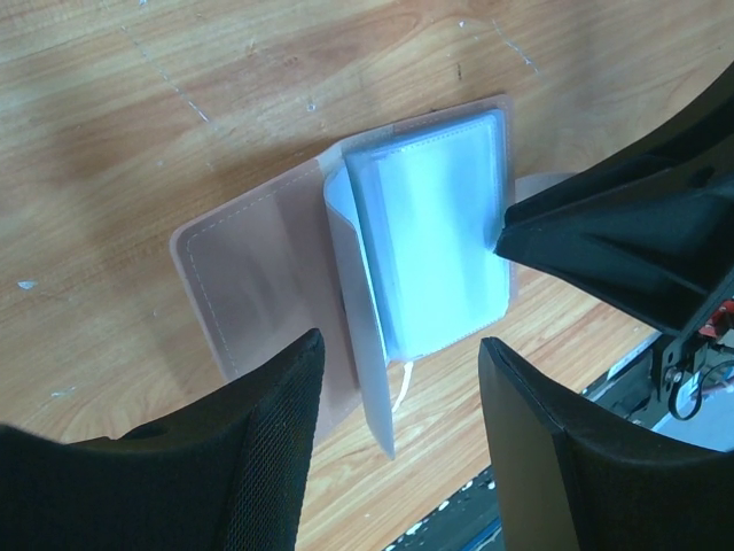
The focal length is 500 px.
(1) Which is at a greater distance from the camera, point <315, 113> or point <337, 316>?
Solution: Point <337, 316>.
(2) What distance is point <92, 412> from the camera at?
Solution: 7.0 in.
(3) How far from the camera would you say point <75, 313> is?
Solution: 6.4 in.
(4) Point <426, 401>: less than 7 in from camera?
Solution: No.
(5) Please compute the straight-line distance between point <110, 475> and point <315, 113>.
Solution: 5.9 in.
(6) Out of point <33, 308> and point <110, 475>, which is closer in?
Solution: Point <110, 475>.
